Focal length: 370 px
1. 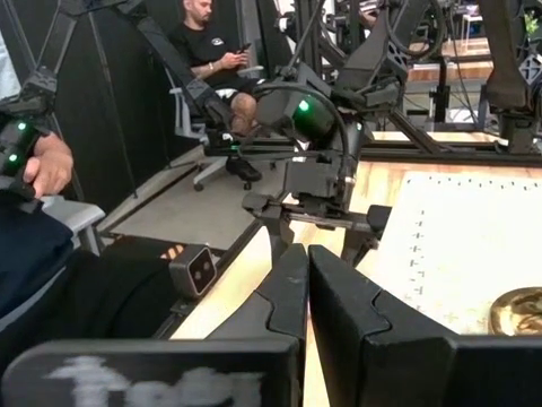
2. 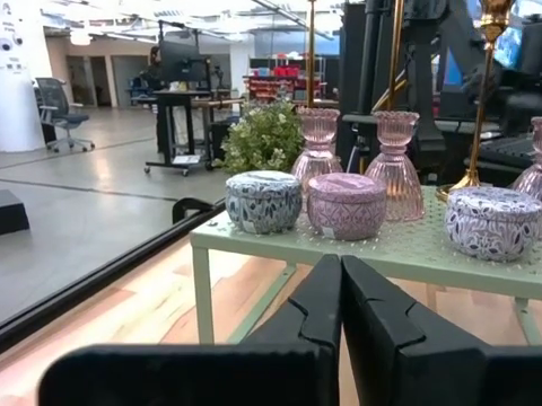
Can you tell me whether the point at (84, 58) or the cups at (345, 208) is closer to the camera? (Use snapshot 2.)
The cups at (345, 208) is closest.
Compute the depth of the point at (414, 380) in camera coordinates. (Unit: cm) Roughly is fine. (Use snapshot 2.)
Estimated at 5 cm.
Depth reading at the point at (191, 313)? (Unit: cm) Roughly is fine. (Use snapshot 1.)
Depth: 41 cm.
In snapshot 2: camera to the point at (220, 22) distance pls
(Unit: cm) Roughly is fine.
It's roughly 387 cm from the lens.
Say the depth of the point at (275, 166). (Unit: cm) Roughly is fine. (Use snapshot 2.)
About 60 cm.
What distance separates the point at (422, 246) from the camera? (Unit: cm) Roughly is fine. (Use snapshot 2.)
Its depth is about 30 cm.
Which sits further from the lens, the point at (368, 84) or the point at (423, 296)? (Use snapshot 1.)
I think the point at (368, 84).
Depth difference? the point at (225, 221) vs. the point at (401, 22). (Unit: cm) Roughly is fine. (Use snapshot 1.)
Estimated 191 cm.
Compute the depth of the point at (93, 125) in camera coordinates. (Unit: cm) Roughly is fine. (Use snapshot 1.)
It's roughly 238 cm from the lens.
